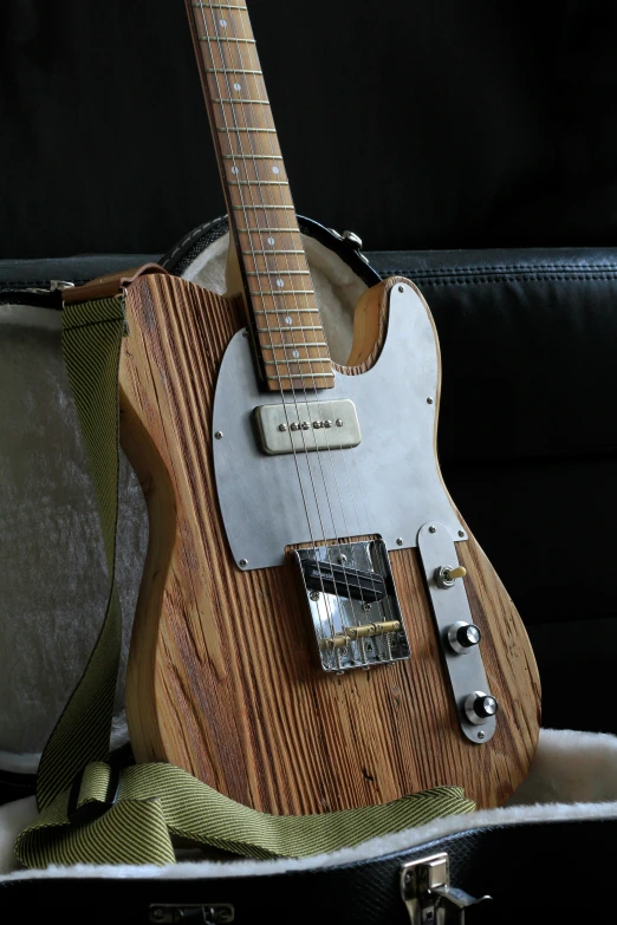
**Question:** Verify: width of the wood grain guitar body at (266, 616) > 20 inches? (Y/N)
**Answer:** N

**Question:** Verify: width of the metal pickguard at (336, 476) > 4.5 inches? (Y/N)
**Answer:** Y

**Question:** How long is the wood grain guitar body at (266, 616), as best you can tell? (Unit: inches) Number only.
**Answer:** 16.2

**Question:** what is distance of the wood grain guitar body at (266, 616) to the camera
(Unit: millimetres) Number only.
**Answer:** 1090

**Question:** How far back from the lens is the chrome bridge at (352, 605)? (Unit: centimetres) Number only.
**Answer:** 111.6

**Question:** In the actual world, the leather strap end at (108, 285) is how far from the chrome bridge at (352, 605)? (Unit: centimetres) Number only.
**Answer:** 29.3

